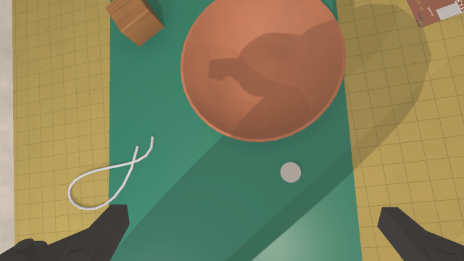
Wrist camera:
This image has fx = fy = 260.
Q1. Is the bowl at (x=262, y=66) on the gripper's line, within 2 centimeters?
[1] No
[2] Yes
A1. [1] No

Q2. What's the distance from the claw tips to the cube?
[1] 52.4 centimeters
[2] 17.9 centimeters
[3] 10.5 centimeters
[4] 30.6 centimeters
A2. [4] 30.6 centimeters

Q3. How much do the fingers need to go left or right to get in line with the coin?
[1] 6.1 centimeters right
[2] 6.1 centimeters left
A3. [1] 6.1 centimeters right

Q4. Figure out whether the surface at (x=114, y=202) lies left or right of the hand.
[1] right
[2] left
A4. [2] left

